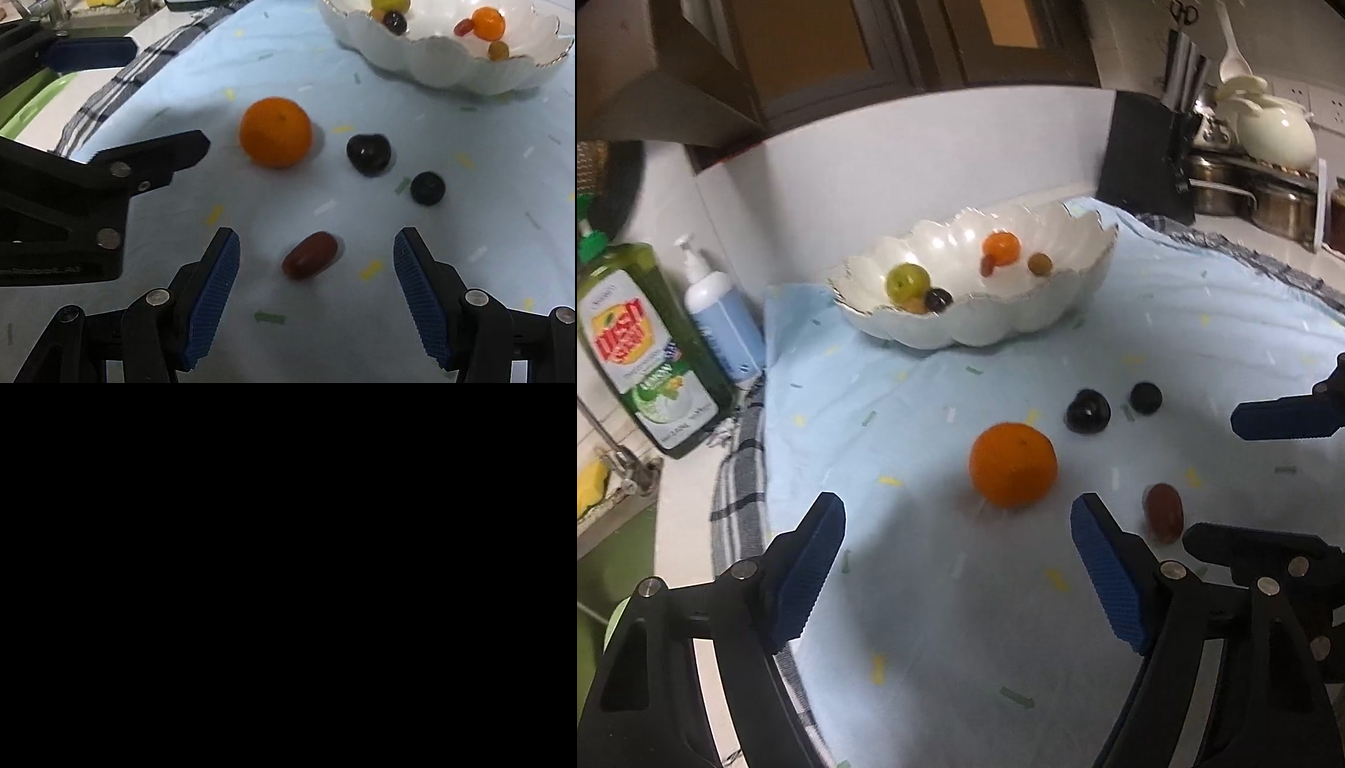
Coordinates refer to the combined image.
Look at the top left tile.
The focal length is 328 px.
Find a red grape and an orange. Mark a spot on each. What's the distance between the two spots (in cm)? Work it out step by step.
Red grape: pixel (310, 255), depth ≈ 15.5 cm
Orange: pixel (276, 132), depth ≈ 19.3 cm
Offset across the image ≈ 6.5 cm
Depth offset = 19.3 - 15.5 = 3.8 cm
Straight-line distance = √(offset across the image² + depth offset²) = √(6.5² + 3.8²) = 7.5 cm
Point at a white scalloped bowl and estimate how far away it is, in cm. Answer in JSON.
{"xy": [445, 69], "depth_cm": 22.8}
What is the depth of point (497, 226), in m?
0.177
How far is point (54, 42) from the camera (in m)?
0.119
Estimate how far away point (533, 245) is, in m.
0.164
